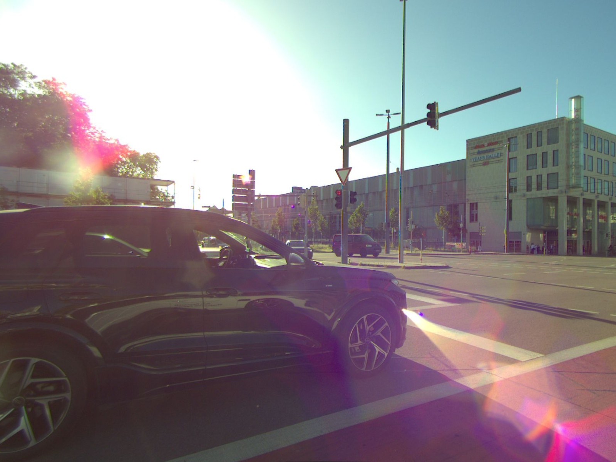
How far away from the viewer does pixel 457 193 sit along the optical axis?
7417cm

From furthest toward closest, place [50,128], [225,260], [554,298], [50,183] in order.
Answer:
[50,128]
[50,183]
[554,298]
[225,260]

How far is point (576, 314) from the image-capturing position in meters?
6.94

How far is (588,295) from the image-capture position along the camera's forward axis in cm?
925

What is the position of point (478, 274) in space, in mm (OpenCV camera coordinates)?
(6282, 1545, 13652)

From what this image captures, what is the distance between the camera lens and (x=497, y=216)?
6687 cm

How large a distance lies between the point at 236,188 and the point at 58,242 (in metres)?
30.8

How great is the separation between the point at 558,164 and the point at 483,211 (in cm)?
1430

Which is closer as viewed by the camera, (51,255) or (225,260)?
(51,255)

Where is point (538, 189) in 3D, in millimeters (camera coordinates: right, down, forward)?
(38217, -6628, 60966)

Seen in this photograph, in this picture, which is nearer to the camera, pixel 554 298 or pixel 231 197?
pixel 554 298

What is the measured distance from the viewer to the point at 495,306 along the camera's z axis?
306 inches

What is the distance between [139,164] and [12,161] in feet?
62.9

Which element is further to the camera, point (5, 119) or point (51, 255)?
point (5, 119)

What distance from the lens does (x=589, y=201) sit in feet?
208

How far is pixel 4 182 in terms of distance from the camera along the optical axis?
40.2m

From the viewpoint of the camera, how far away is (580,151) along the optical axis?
6159 cm

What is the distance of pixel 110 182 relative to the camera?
1771 inches

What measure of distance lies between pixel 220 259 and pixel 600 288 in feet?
36.4

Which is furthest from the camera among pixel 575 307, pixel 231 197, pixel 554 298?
pixel 231 197

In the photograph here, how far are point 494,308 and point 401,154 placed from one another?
13302 millimetres

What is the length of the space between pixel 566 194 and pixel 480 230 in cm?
1479

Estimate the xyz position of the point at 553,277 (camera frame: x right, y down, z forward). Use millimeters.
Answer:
(8743, 1603, 13083)
